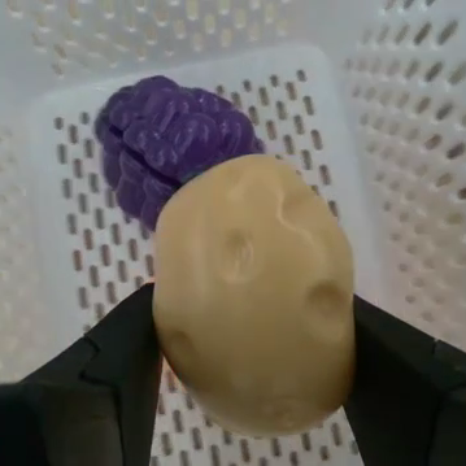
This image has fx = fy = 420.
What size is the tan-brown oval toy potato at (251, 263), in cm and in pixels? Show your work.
Real size ≈ 5.8 cm
Edges: (250, 156), (255, 434)
Size in pixels = √((255 − 250)² + (434 − 156)²) = 278 px
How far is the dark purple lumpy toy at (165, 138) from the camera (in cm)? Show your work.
Real size ≈ 4.3 cm
Edges: (106, 180), (221, 99)
Size in pixels = √((221 − 106)² + (180 − 99)²) = 141 px
Distance = focal length × real size ÷ size in pixels = 420 × 4.3 ÷ 141 = 12.8 cm
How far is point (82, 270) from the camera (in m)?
0.158
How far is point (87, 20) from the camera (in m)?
0.139
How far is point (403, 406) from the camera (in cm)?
6.9
